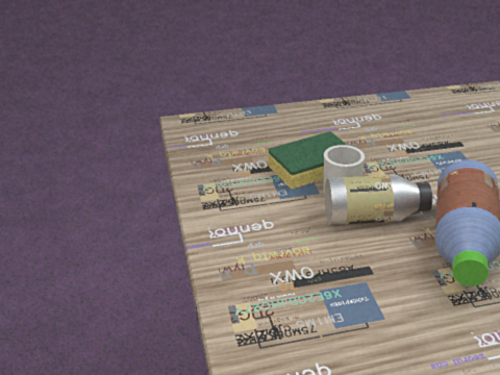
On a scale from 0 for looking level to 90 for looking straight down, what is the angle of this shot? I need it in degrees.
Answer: 34
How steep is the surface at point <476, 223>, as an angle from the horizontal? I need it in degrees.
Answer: 32
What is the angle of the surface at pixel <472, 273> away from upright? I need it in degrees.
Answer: 0
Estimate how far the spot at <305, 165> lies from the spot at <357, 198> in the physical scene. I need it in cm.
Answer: 9.8
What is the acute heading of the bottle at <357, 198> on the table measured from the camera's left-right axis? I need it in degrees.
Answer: 3
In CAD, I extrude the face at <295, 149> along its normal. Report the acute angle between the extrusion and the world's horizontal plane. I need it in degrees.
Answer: 90
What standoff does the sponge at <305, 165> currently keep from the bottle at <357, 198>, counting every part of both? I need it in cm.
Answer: 4.3
